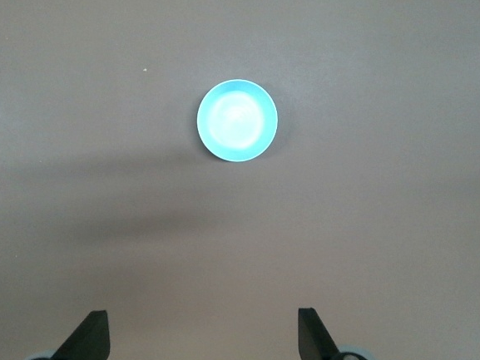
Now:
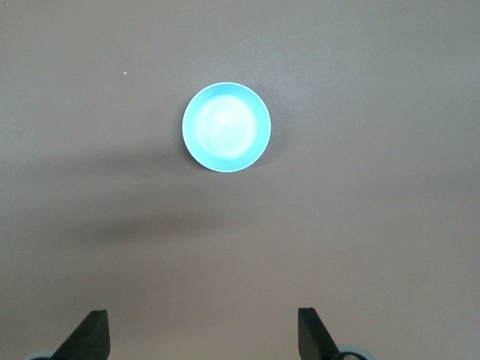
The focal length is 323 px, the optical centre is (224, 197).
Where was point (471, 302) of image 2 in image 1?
[461, 288]
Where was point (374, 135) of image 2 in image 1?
[373, 131]
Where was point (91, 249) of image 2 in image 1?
[109, 232]
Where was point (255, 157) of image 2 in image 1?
[262, 149]
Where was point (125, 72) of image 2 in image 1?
[145, 69]
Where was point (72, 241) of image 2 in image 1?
[92, 224]
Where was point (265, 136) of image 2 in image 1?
[272, 130]
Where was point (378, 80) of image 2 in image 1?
[376, 79]
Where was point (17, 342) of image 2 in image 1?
[39, 318]
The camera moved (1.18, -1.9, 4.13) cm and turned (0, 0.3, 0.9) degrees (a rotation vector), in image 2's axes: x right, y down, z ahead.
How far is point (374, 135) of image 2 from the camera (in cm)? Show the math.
In image 1: (373, 131)
Lens distortion: small
Corrected for the turn = (373, 131) rotated by (0, -0.3, -0.9) degrees = (370, 129)
Disparity in y = 129 - 135 = -6 px, too small to triangulate
Depth: about 48.8 cm
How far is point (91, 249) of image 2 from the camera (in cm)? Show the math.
In image 1: (109, 232)
Lens distortion: small
Corrected for the turn = (109, 232) rotated by (0, -0.3, -0.9) degrees = (108, 234)
Disparity in x = 108 - 91 = 17 px
Pixels from centre = 108 - 224 = -116 px
Depth = (focal length * move right - pixels from centre * move ahead) / disparity = (323 * 1.18 - (-116) * 4.13) / 17 = (381.14 - (-479.08)) / 17 = 860.22 / 17 = 50.6 cm
